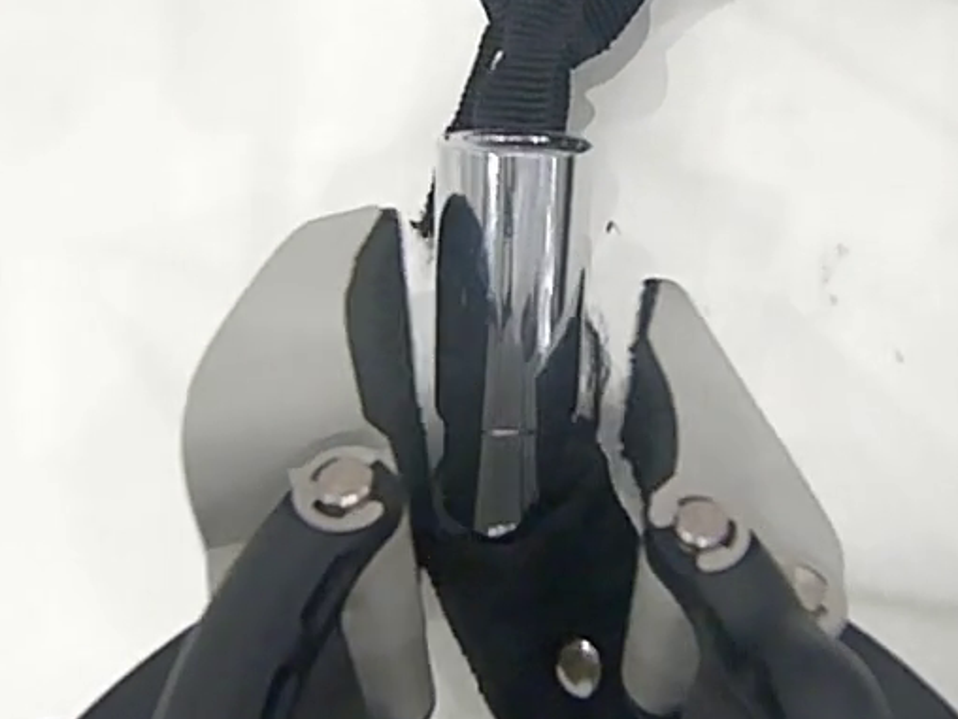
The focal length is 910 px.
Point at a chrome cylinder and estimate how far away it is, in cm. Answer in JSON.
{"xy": [515, 367], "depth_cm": 10.6}
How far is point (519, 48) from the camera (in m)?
0.127
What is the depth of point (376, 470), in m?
0.085
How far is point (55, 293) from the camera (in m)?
0.154
